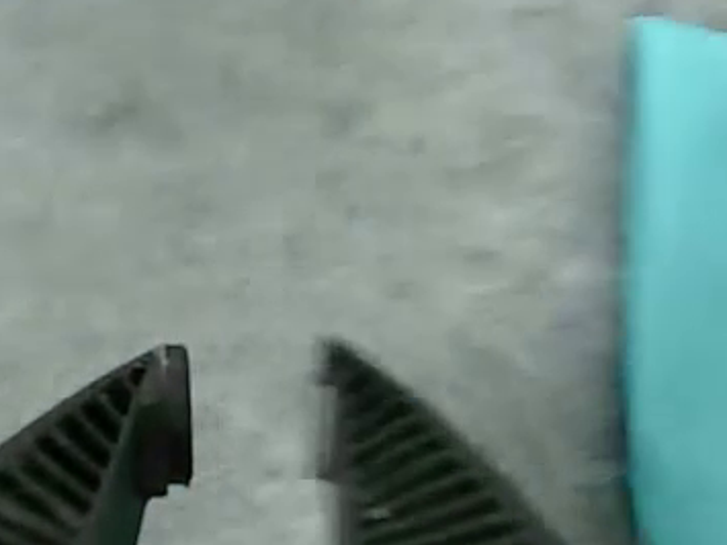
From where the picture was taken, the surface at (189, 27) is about 20.6 cm away.
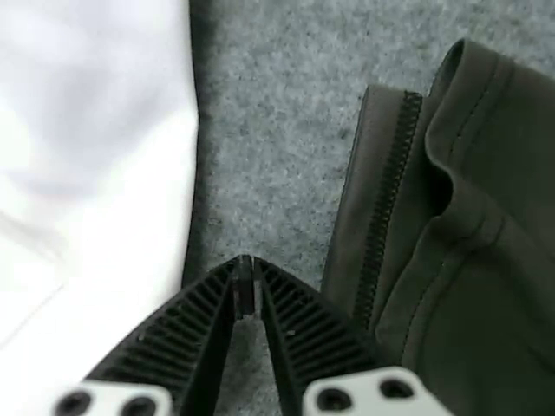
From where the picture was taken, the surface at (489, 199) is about 13.5 cm away.
